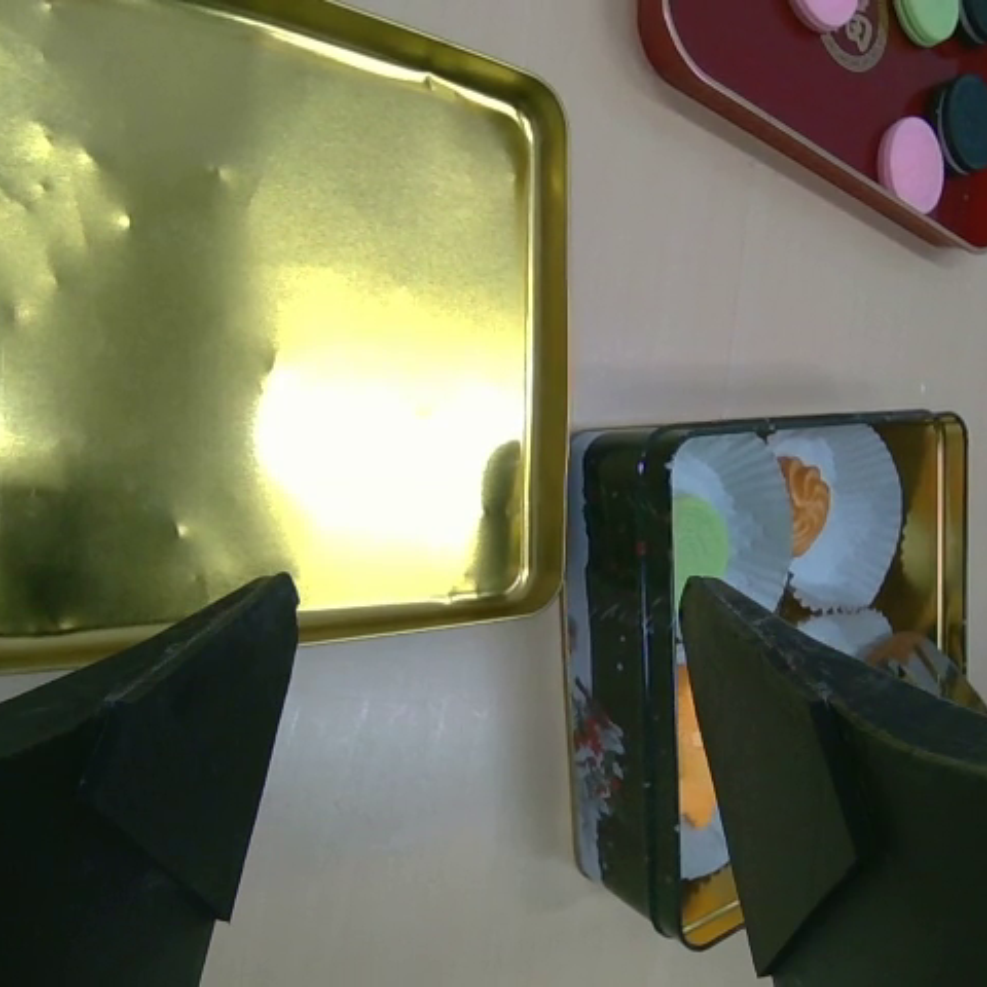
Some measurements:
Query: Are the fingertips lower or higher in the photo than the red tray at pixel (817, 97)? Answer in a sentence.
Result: The fingertips are lower in the photo.
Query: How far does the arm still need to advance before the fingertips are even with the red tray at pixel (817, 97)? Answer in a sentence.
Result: Only counting the approach direction, the red tray is forward of the fingertip plane by 27 centimeters.
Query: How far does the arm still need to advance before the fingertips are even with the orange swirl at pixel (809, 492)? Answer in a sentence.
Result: Only counting the approach direction, the orange swirl at pixel (809, 492) is forward of the fingertip plane by 13 centimeters.
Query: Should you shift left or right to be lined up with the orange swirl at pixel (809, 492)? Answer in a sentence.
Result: The lateral correction needed for the orange swirl at pixel (809, 492) is to the right.
